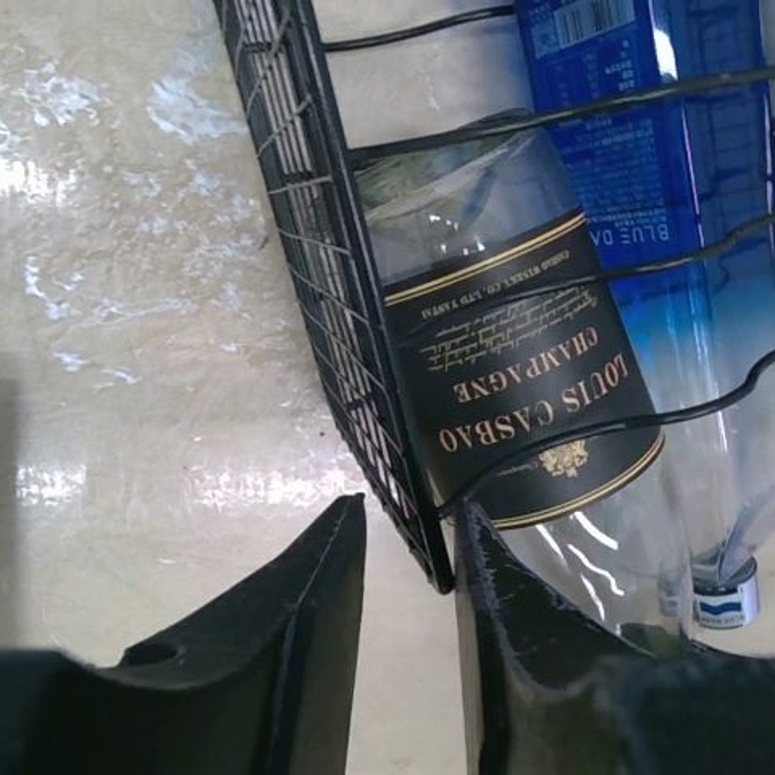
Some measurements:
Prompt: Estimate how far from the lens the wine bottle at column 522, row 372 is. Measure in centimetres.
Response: 18.9 cm.

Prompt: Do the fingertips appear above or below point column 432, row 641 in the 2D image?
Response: Above.

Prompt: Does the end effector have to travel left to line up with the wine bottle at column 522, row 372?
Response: No.

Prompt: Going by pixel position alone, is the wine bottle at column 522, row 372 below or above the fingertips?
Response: Above.

